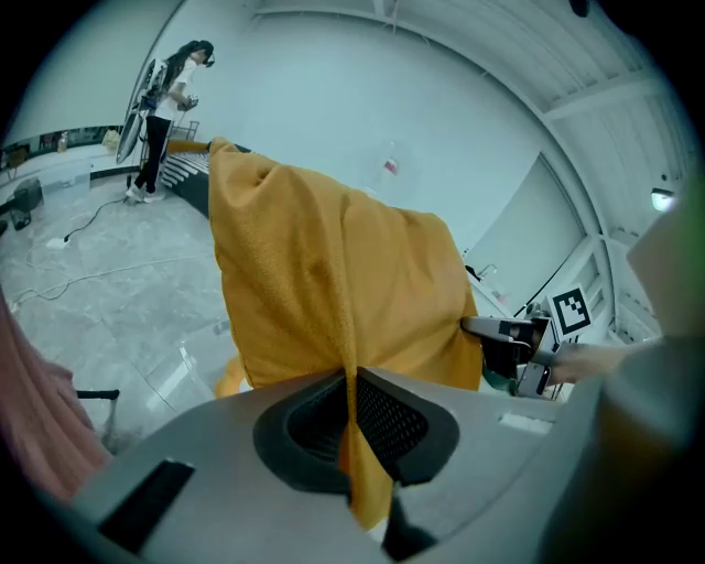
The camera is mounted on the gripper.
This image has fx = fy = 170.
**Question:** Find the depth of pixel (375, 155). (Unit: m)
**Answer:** 1.32m

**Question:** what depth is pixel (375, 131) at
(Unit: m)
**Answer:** 1.26m

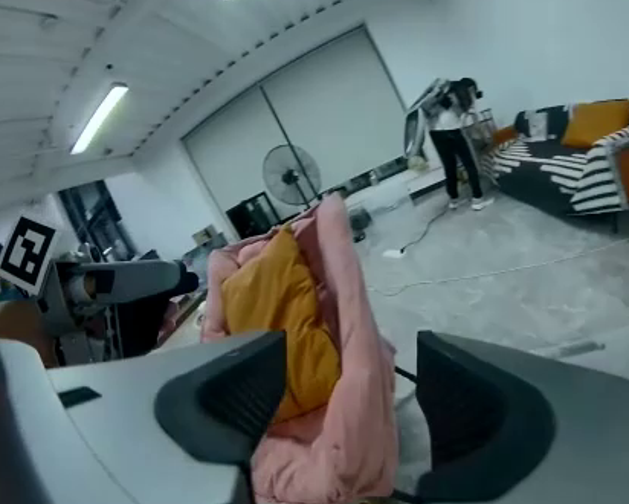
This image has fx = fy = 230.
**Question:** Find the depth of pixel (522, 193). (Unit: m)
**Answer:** 1.42m

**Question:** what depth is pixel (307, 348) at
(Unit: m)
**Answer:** 0.57m

